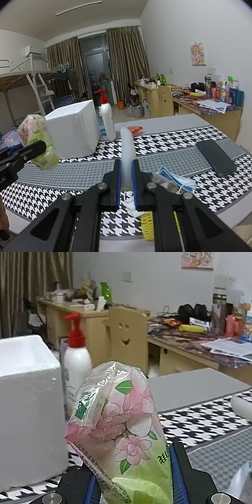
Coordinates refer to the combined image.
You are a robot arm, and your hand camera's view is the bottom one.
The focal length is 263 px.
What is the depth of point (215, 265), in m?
1.465
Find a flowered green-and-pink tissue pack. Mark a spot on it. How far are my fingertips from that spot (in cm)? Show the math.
Where the fingertips would meet: pixel (134, 450), depth: about 13.1 cm
Flowered green-and-pink tissue pack: pixel (129, 443), depth: about 10.3 cm
Ahead = object depth - fingertip depth = 10.3 - 13.1 = -2.8 cm
Right of the fingertips: about -0.2 cm
Down from the fingertips: about -1.0 cm
Total distance = sqrt(ahead^2 + right^2 + down^2) = sqrt((-2.8)^2 + (-0.2)^2 + (-1.0)^2) = 3.0 cm
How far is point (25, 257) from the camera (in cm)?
323.2
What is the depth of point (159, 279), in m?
1.969
